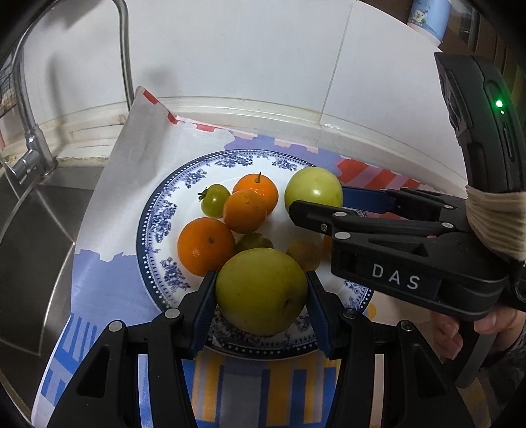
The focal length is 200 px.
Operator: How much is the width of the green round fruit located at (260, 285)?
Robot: 5 centimeters
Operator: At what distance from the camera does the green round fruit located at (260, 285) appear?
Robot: 10 centimeters
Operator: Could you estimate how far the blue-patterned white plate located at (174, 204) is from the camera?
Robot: 18 centimeters
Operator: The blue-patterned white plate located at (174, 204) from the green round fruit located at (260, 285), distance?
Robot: 12 centimeters
